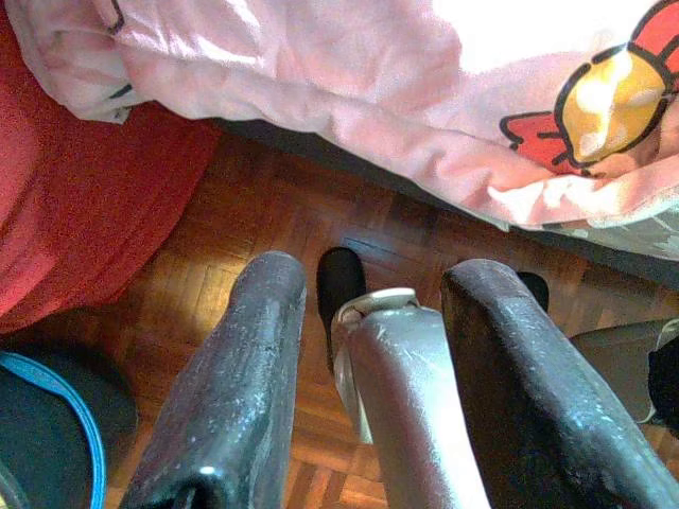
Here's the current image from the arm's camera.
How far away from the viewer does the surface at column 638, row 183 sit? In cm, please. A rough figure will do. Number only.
20
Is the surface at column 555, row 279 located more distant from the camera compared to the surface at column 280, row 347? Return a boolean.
True
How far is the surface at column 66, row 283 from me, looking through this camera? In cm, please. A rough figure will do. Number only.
44
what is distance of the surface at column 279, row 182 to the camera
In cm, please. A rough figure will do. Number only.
65
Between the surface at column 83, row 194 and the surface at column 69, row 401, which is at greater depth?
surface at column 69, row 401
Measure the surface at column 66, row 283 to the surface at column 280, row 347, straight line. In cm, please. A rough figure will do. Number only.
47
